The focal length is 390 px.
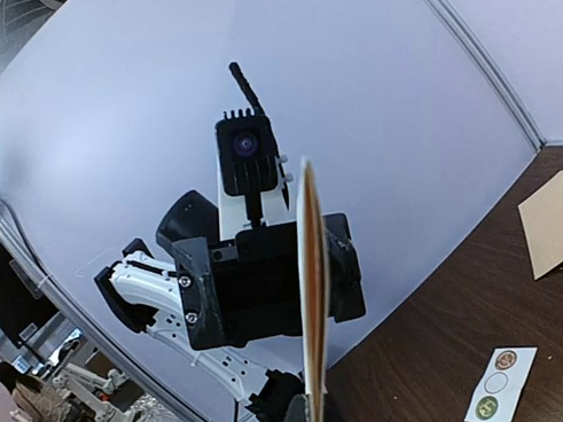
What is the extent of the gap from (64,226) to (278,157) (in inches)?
24.55

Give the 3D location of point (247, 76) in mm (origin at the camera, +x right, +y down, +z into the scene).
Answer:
(-67, -255, 710)

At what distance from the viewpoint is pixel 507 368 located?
410 millimetres

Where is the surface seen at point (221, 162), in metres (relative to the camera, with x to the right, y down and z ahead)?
(-0.038, -0.031, 0.243)

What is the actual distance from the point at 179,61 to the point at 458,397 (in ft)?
2.398

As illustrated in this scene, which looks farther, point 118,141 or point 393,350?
point 118,141

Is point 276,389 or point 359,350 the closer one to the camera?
point 276,389

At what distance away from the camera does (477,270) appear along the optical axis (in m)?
0.620

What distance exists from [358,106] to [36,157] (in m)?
0.660

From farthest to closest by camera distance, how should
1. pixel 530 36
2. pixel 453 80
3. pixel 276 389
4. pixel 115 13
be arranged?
pixel 453 80, pixel 115 13, pixel 530 36, pixel 276 389

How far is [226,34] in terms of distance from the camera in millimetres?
696

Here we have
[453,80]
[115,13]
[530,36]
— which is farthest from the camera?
[453,80]

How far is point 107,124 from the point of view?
0.689 metres

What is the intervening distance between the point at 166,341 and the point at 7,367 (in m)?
3.251

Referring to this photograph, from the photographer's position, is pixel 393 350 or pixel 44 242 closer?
pixel 393 350

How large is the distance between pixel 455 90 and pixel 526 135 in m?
0.223

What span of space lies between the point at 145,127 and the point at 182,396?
0.564 m

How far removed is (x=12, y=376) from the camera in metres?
2.596

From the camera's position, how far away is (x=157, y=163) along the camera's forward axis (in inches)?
27.92

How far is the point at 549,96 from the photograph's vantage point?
2.120ft

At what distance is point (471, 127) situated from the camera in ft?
2.525

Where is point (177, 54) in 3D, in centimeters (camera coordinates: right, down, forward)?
(-20.4, -29.8, 69.0)

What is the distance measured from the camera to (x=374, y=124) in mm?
745
